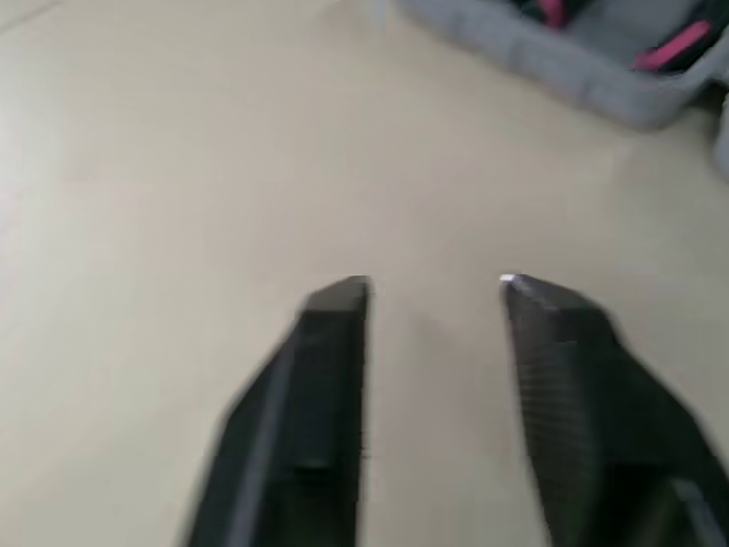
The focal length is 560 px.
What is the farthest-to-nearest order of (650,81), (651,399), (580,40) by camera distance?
(580,40)
(650,81)
(651,399)

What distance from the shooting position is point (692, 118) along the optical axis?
0.165 metres

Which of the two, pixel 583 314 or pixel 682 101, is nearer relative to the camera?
pixel 583 314

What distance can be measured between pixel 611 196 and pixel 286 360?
11.8 centimetres

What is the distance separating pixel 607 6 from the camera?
7.45 inches

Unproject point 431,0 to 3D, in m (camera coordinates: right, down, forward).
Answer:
(0.023, -0.095, 0.189)

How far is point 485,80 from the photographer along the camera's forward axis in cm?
18.4

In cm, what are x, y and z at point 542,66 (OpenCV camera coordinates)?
(5.7, -6.6, 17.3)

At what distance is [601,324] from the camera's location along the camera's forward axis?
0.074m

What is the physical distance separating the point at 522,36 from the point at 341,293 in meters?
0.129

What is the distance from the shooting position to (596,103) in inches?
6.60

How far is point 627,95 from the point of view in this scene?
15.9 centimetres

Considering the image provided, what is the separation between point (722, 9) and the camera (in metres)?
0.171

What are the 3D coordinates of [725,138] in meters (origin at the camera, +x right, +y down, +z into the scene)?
(0.098, -0.037, 0.146)

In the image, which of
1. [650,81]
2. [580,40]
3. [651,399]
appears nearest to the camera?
[651,399]

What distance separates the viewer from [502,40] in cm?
17.8

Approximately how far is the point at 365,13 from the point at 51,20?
133mm

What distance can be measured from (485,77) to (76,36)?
0.164 metres

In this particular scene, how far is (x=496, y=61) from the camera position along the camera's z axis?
18.8 cm

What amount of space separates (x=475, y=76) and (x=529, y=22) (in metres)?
0.024

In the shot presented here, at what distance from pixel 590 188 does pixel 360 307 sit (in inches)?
4.04

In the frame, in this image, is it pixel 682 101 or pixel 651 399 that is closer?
pixel 651 399
